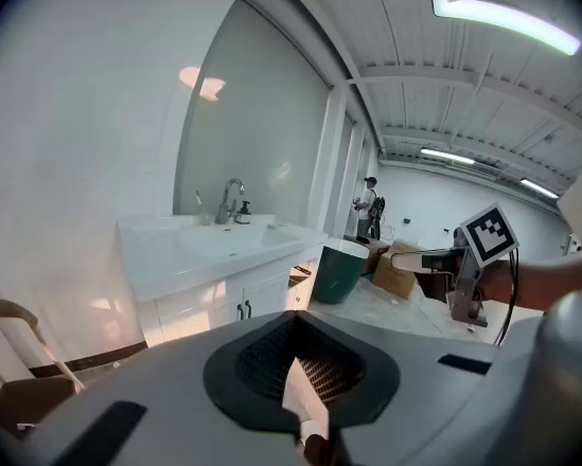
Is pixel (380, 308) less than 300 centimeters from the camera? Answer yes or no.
Yes
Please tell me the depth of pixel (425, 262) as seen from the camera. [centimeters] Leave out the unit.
18.8
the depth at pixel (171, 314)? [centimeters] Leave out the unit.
33.9
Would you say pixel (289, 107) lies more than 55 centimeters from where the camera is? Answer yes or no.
Yes
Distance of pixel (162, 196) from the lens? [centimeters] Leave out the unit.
61.3
